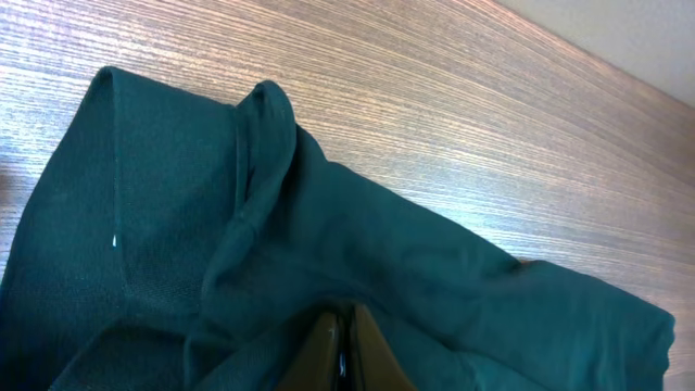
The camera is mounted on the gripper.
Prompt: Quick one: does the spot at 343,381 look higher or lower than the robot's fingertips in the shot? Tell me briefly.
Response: The spot at 343,381 is lower in the shot.

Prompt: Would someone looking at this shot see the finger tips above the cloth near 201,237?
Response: No.

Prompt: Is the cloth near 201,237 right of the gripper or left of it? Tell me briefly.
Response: Easy: left.

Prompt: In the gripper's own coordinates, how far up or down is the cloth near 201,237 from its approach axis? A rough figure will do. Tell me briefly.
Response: Go 1 in down.

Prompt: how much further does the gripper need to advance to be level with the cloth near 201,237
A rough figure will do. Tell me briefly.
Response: 3 in ahead.

